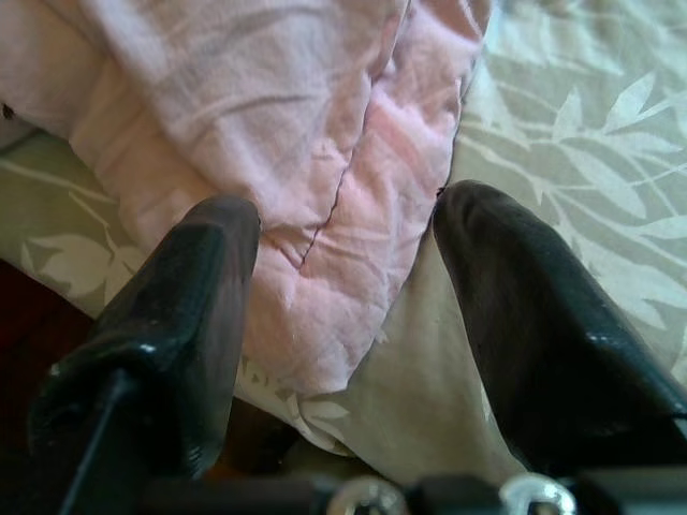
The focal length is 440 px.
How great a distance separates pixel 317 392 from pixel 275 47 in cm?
13.8

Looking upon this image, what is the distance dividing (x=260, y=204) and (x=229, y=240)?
0.297 feet

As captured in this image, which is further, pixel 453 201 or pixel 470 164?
pixel 470 164

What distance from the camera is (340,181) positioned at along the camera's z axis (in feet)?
0.567

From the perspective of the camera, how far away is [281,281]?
16.8cm

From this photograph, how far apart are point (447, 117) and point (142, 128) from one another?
0.426 feet

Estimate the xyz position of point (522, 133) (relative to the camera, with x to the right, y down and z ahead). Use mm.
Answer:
(86, -57, 200)

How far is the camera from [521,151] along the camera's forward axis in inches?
7.77

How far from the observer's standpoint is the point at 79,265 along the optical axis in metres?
0.216

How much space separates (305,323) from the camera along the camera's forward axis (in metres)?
0.169

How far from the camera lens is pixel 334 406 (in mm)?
205

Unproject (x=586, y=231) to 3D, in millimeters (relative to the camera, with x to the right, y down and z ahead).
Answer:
(109, -10, 187)

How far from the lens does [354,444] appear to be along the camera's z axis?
0.212 m

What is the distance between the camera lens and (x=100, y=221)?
0.203m

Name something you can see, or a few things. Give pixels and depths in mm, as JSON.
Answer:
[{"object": "grey leaf-print sheet", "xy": [580, 138], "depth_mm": 197}]

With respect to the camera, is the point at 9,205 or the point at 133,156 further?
the point at 9,205

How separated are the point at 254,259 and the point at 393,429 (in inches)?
5.21

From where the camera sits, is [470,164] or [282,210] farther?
[470,164]
